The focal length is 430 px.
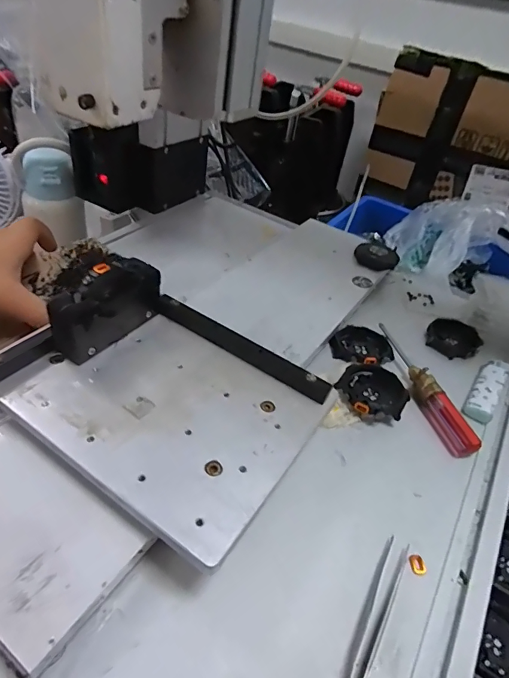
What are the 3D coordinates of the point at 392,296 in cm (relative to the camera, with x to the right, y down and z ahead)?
(15.3, -4.7, 49.0)

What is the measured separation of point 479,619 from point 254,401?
6.90 inches

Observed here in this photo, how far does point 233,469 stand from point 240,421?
35mm

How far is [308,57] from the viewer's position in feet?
2.815

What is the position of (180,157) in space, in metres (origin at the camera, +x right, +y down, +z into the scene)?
(-0.095, -0.230, 0.545)

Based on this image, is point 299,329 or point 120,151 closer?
point 299,329

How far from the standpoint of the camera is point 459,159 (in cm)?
76.0

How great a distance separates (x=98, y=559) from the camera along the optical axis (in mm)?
211

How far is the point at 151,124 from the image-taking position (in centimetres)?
48.6

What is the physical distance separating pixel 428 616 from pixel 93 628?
7.07 inches

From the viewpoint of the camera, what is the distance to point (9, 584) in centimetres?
19.5

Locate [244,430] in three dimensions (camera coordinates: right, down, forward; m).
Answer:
(-0.007, 0.057, 0.265)

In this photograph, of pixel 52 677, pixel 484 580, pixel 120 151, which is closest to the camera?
pixel 52 677

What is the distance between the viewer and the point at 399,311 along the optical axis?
472 mm

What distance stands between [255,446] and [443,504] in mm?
141

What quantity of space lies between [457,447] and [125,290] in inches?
10.50

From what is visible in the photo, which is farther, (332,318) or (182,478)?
(332,318)

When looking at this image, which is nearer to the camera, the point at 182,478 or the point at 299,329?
the point at 182,478

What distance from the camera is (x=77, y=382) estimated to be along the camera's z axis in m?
0.271

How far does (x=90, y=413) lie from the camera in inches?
10.01

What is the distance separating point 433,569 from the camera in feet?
0.849

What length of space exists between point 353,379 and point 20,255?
282 millimetres

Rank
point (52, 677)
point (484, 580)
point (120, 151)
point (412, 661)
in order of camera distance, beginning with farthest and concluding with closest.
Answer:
1. point (120, 151)
2. point (484, 580)
3. point (412, 661)
4. point (52, 677)
